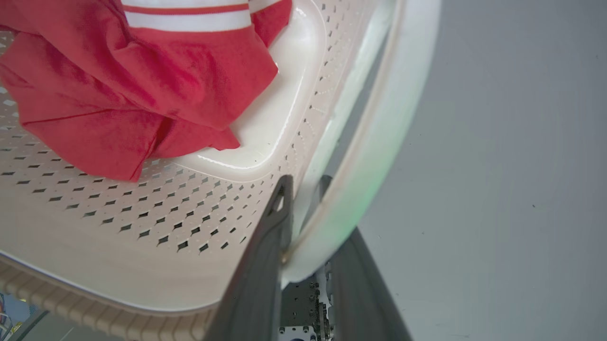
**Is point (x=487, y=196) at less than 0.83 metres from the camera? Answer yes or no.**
yes

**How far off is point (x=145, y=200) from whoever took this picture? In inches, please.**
approximately 7.9 inches

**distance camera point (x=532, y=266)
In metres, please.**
approximately 0.395 metres

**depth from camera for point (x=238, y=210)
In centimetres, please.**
approximately 21.5 centimetres

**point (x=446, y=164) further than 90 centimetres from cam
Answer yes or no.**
no

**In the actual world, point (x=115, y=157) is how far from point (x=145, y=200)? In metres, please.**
approximately 0.044 metres

